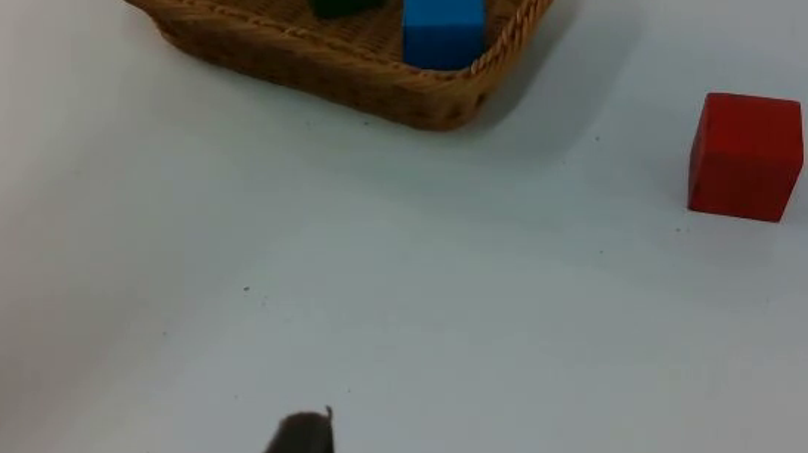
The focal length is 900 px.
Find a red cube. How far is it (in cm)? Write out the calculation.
Pixel: (746, 160)
Edges: (739, 216), (754, 95)
Apparent span = √((754 - 739)² + (216 - 95)²) = 122 px
Actual span ≈ 6.6 cm
Distance from the camera = focal length × actual span / apparent span = 900 × 6.6 / 122 = 48.7 cm
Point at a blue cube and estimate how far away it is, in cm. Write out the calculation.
Pixel: (443, 11)
Edges: (404, 25), (483, 25)
Apparent span = 483 - 404 = 79 px
Actual span ≈ 4.8 cm
Distance from the camera = focal length × actual span / apparent span = 900 × 4.8 / 79 = 54.7 cm
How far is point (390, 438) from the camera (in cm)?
43.2
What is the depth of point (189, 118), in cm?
59.3
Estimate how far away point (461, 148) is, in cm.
55.9
